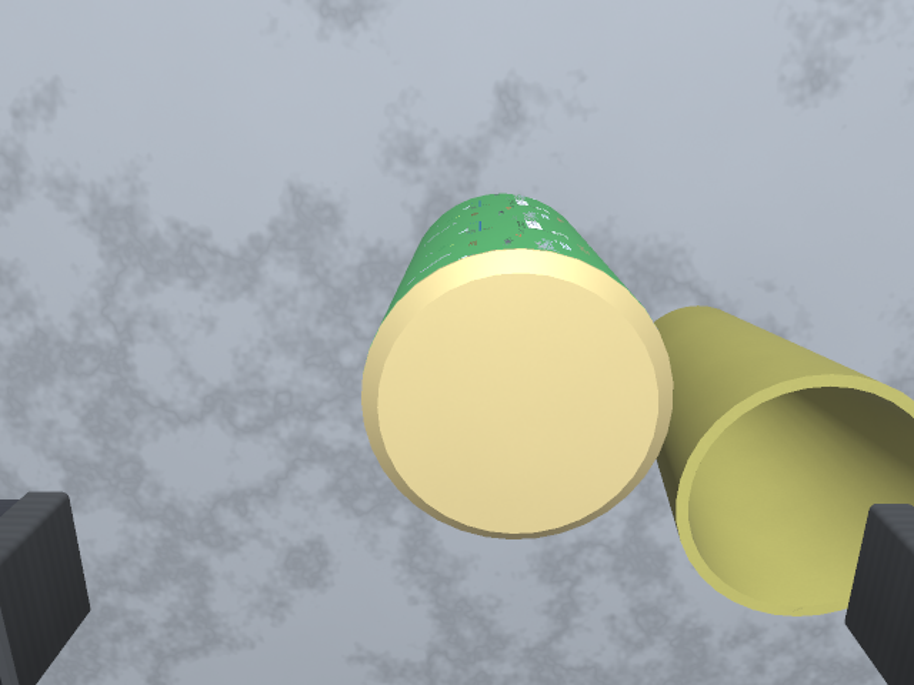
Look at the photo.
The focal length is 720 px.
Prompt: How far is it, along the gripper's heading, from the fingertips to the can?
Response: ~2.2 in

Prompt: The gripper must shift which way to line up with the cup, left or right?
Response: right

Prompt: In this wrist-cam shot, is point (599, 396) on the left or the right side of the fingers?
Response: right

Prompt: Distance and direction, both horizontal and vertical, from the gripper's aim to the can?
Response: 0.4 in to the right, 0.1 in up

